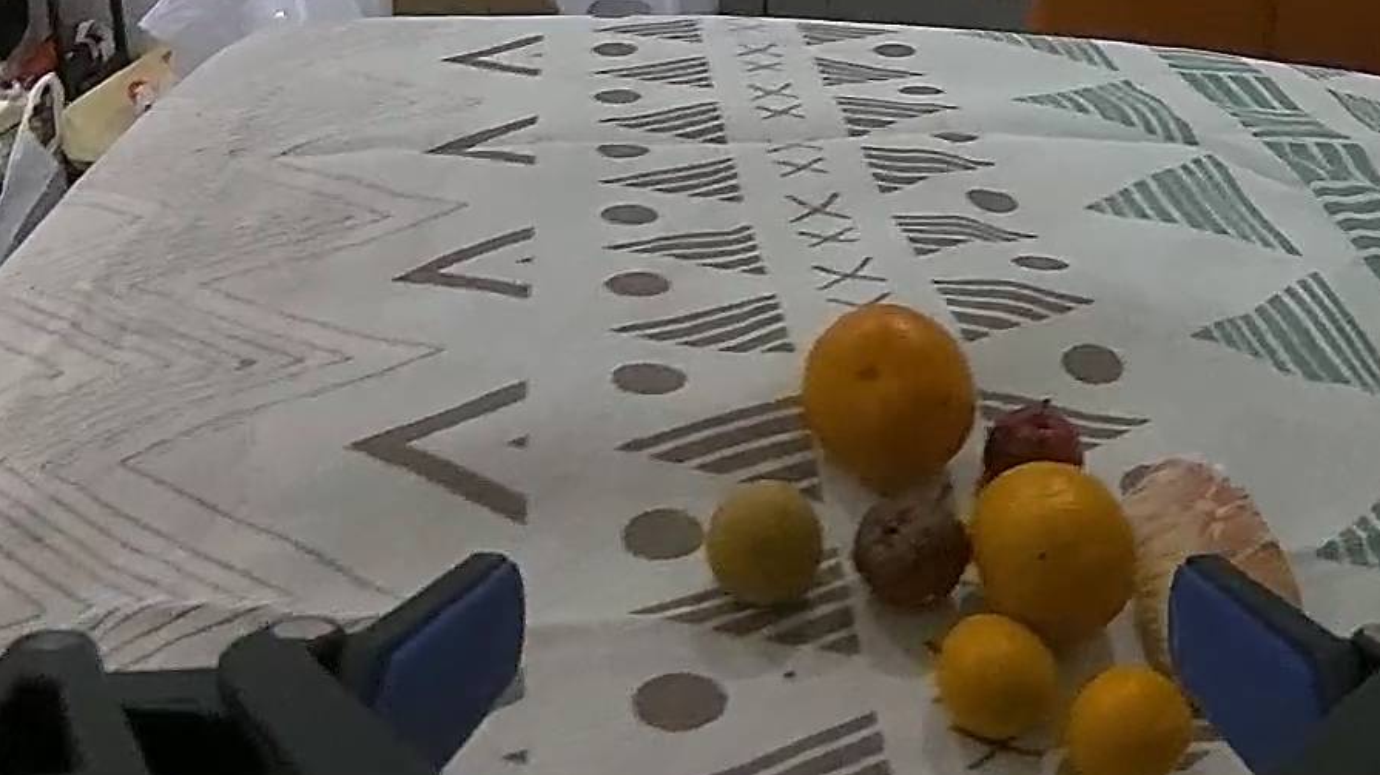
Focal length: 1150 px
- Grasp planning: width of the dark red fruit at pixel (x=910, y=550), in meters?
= 0.025
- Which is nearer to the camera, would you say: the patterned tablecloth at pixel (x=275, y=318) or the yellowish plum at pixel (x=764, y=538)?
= yellowish plum
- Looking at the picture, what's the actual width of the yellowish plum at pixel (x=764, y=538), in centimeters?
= 2.6
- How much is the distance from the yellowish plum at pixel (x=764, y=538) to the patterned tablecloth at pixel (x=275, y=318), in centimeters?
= 17.0
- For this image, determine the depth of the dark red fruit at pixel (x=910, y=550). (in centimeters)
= 24.3
